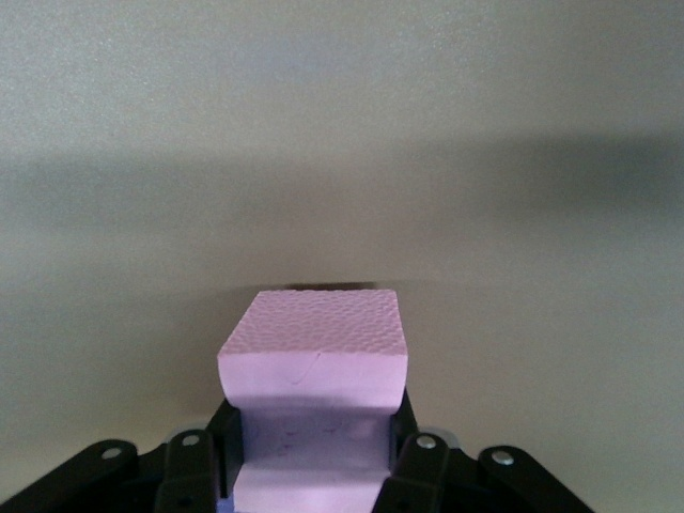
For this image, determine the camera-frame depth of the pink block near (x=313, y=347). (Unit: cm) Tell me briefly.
Depth: 12.8 centimetres.
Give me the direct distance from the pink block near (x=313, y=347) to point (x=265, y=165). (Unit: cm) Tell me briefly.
Roughly 8.6 centimetres in a straight line.
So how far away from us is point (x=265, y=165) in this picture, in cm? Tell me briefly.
Close to 17.6 centimetres.
